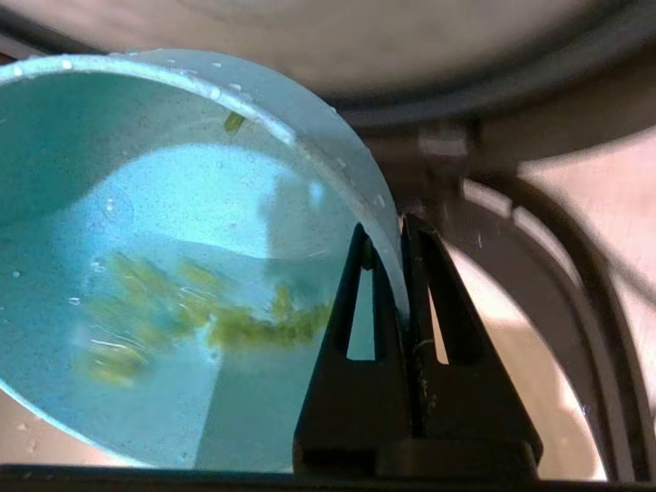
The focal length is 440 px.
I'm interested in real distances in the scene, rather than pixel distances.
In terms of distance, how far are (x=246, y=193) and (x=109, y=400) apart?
0.290 ft

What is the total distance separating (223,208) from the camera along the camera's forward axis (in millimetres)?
168

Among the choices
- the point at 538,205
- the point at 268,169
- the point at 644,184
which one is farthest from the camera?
the point at 644,184

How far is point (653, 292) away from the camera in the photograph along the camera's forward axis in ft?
1.085

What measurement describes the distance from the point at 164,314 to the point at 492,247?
0.461 feet

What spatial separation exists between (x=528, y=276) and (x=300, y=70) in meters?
0.126

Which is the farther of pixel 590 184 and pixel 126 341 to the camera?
pixel 590 184

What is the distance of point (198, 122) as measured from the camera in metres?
0.147

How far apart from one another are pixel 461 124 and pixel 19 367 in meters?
0.171

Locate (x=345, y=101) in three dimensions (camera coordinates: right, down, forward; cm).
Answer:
(0.7, -5.6, 16.9)

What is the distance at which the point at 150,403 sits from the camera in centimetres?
16.3

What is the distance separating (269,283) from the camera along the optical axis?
17.4cm

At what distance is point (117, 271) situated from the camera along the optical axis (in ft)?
0.551

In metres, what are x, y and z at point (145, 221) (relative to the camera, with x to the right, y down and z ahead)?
(-0.068, -0.009, 0.168)

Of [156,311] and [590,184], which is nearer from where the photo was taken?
[156,311]

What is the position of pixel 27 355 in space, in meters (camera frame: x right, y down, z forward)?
(-0.099, 0.036, 0.149)

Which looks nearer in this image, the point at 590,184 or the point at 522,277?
the point at 522,277

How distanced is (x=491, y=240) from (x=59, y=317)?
0.174m

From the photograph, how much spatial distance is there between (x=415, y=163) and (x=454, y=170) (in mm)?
16

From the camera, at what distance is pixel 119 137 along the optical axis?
144mm

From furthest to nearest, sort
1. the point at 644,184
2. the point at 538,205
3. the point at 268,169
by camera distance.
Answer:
1. the point at 644,184
2. the point at 538,205
3. the point at 268,169

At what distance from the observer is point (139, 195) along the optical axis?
163 millimetres

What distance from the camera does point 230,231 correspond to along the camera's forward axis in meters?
0.172
